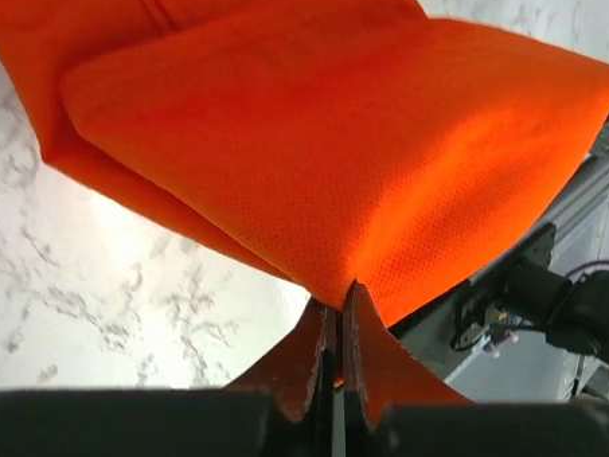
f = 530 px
Identify the one closer to the camera: the spot at pixel (559, 241) or the spot at pixel (351, 101). The spot at pixel (351, 101) is the nearer one.
Identify the one closer to the camera: the spot at pixel (12, 289) or the shirt @ (312, 106). The shirt @ (312, 106) is the nearer one.
Identify the one closer to the camera: the spot at pixel (346, 102) or the spot at pixel (157, 15). The spot at pixel (346, 102) is the nearer one.
From where this photo was taken, how far away is the spot at pixel (442, 73)? It's roughly 0.204m from the lens.
What's the length of the vector from the shirt @ (312, 106) to the spot at pixel (346, 102)? Around 0.012m, point to point.
What's the camera depth reading for the spot at pixel (75, 96)? Around 0.203m.
